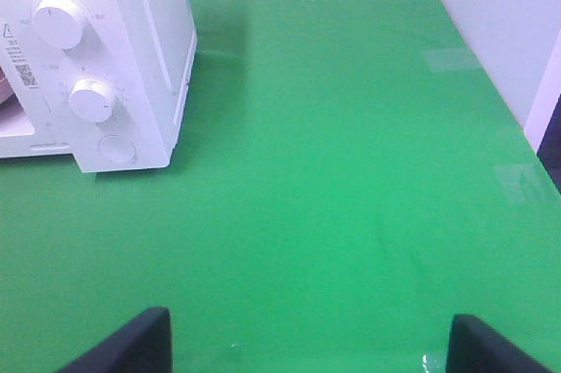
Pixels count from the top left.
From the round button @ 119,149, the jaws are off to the right as seen in the photo.
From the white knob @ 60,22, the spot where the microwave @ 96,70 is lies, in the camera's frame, 0.7 centimetres right, 2.4 centimetres down and 4.6 centimetres forward.
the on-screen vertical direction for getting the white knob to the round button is down
